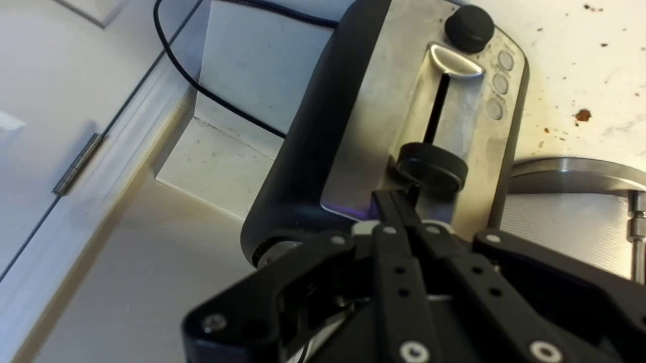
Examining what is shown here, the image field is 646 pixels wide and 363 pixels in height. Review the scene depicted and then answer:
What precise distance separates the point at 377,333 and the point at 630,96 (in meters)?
0.298

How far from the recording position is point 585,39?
9.62 inches

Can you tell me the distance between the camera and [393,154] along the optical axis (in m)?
0.188

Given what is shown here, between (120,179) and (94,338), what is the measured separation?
204 mm

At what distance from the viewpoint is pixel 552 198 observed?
0.371 metres

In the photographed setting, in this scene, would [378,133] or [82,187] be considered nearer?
[378,133]

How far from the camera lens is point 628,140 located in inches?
11.96

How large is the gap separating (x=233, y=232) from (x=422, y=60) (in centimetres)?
41.2

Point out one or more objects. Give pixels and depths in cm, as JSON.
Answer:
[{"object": "dial", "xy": [469, 28], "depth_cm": 21.3}]

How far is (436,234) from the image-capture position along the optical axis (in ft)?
0.408

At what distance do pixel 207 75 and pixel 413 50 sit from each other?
0.300 meters

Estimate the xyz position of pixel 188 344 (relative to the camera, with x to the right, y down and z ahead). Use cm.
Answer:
(-2.9, 3.5, 8.0)

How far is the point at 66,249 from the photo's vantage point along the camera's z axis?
0.468m

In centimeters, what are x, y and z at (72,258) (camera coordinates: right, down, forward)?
(-31.9, 9.7, 46.7)

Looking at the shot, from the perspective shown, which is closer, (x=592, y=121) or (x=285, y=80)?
(x=592, y=121)

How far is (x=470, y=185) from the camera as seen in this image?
196mm

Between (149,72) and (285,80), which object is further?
(149,72)

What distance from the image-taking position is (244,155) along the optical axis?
1.840 ft
